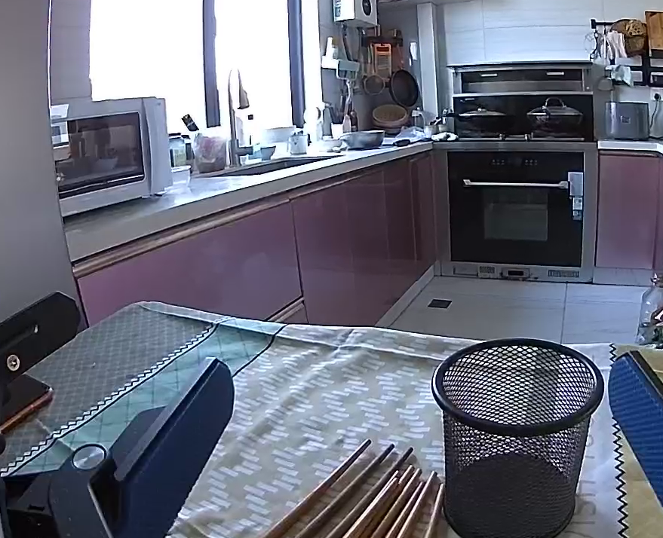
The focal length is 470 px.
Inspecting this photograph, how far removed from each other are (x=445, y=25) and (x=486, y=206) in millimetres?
1329

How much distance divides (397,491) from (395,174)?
1.991 meters

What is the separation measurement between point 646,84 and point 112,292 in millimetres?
2930

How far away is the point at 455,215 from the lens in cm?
255.5

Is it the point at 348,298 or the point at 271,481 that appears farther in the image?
the point at 348,298

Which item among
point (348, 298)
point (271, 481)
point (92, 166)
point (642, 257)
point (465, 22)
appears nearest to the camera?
point (271, 481)

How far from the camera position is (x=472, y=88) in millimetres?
2710

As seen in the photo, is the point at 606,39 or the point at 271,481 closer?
the point at 271,481

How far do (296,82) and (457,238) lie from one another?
1.316 meters

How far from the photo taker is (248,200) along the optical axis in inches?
47.35

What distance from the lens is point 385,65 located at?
284.0 centimetres

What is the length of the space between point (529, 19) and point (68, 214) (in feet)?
9.177

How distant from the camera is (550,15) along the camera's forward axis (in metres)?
2.371

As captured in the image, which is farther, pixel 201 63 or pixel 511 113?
pixel 511 113

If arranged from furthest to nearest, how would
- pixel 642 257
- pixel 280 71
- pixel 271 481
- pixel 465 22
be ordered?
pixel 465 22 → pixel 280 71 → pixel 642 257 → pixel 271 481

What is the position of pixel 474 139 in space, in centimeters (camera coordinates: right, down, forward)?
(77.0, -71.0, 236.8)

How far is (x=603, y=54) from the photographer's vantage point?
2.266m

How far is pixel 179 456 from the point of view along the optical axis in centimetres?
8.8

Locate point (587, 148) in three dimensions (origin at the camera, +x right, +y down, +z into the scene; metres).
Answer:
(1.309, -0.619, 2.075)

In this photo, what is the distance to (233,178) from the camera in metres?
1.419

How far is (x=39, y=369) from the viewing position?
46.8 centimetres

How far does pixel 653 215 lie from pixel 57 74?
271.5 cm

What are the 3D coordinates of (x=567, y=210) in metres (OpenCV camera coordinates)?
(1.258, -0.305, 2.241)
